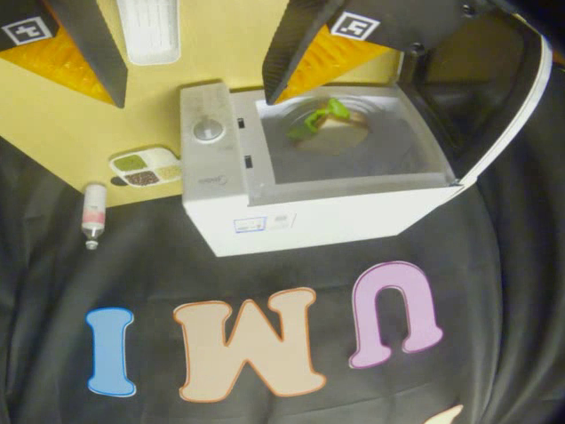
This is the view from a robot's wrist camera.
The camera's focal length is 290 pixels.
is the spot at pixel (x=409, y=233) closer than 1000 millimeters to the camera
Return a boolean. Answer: true
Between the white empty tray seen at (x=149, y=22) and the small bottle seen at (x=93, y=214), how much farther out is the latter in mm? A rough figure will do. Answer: roughly 319 millimeters
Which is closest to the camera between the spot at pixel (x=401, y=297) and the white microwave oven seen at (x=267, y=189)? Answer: the white microwave oven seen at (x=267, y=189)
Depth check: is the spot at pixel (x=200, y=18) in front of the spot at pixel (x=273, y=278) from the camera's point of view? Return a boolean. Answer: true
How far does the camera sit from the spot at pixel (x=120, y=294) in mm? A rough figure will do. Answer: roughly 646 millimeters
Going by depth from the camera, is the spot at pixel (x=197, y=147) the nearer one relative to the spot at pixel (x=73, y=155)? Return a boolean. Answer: true
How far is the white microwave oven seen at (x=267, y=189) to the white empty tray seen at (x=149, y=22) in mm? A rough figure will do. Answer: roughly 295 millimeters
